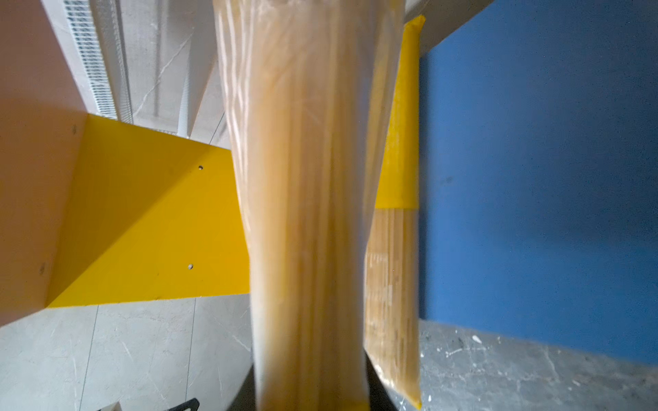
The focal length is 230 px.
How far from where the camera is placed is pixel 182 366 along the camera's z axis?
74.7cm

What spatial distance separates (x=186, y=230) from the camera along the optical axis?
11.87 inches

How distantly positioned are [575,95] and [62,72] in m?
0.361

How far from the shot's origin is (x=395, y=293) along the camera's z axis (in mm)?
164

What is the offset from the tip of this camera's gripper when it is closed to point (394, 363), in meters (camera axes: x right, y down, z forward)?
(0.055, 0.051, 0.064)

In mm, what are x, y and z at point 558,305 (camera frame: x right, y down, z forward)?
(121, 47, 115)

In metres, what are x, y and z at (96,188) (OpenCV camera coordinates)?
(-0.247, -0.018, 0.260)

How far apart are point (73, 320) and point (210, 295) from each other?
646 millimetres

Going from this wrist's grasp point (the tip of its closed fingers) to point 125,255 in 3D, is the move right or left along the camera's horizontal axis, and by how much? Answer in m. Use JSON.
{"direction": "left", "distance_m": 0.216}

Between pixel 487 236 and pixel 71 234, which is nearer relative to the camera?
pixel 487 236

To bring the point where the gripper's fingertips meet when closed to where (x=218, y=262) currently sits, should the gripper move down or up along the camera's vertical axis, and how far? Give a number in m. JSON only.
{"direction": "down", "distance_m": 0.022}

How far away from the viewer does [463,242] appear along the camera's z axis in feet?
0.500

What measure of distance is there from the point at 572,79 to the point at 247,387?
194 millimetres

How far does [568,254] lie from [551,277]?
0.044ft

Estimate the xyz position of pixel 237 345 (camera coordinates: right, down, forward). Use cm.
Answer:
(-28.7, 48.1, 84.6)

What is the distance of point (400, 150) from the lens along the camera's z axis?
0.575 ft

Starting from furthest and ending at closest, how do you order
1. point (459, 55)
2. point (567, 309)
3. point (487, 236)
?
point (459, 55), point (487, 236), point (567, 309)

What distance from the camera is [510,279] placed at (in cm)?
13.1

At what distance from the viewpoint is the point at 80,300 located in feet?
0.780

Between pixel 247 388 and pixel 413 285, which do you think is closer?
pixel 247 388

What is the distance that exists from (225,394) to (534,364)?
35.82 inches

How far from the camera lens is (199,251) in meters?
0.305

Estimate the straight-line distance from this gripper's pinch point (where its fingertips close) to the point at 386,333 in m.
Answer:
0.093

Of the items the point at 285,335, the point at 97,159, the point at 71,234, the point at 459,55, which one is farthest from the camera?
the point at 97,159

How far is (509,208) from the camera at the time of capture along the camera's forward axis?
0.135 metres

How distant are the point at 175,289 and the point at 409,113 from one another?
1.024 ft

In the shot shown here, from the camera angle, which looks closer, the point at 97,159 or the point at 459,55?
the point at 459,55
